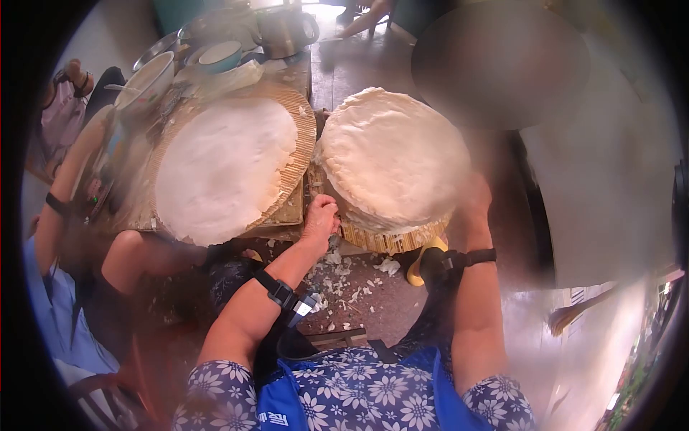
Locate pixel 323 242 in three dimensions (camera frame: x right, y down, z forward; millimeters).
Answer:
(-56, 49, 379)

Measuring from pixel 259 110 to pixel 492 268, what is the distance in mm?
576

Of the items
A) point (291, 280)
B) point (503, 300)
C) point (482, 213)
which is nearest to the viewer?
point (291, 280)

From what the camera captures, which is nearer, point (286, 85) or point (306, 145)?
point (306, 145)

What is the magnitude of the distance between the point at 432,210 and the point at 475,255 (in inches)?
5.69

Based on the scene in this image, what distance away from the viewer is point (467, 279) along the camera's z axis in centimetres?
34.9

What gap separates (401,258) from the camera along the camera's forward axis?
84.8 cm

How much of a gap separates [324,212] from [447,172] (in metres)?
0.309

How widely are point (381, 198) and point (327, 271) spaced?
45.8cm

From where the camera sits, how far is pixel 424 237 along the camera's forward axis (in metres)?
0.589

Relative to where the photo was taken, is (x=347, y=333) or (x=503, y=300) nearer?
(x=347, y=333)

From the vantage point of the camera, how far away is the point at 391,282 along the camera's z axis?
0.819 meters

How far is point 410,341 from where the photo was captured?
1.317ft

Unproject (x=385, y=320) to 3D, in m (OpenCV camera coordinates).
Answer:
(0.116, 0.403, 0.765)

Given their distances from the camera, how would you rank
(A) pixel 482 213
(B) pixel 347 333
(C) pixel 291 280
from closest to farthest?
(C) pixel 291 280 < (A) pixel 482 213 < (B) pixel 347 333

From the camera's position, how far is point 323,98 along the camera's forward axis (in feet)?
3.436

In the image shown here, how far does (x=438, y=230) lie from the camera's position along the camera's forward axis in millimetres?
604

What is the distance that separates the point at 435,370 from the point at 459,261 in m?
0.215

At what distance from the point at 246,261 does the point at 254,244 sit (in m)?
0.073

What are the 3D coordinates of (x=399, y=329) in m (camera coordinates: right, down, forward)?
(0.170, 0.444, 0.754)

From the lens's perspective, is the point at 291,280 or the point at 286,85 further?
the point at 286,85

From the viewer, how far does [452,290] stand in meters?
0.390

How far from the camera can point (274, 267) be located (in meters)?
0.329
